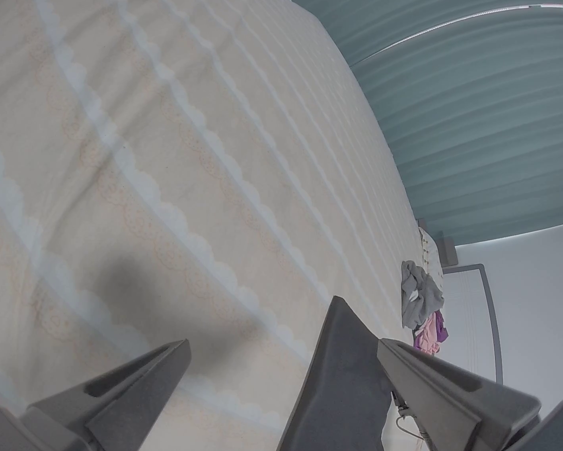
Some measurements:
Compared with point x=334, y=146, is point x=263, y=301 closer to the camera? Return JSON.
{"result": true}
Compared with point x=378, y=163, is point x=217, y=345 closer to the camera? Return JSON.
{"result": true}
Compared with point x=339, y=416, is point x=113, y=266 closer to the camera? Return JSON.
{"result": true}
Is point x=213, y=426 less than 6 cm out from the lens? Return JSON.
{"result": false}
